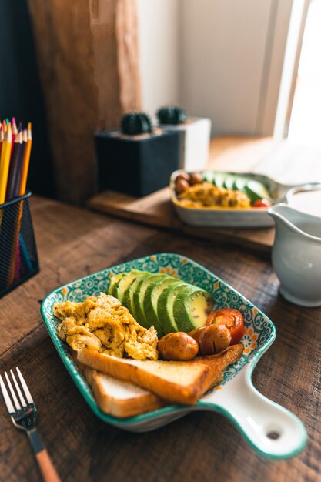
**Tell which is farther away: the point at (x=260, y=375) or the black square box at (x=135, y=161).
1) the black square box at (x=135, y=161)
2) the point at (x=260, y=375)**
1) the black square box at (x=135, y=161)

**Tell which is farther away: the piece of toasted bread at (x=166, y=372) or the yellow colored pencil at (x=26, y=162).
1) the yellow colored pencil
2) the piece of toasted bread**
1) the yellow colored pencil

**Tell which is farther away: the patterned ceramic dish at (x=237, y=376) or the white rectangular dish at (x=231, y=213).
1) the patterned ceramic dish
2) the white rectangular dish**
2) the white rectangular dish

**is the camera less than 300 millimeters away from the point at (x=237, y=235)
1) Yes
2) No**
2) No

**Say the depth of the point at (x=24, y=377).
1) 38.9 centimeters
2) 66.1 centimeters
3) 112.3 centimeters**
1) 38.9 centimeters

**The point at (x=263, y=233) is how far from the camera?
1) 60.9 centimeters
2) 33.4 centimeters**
1) 60.9 centimeters

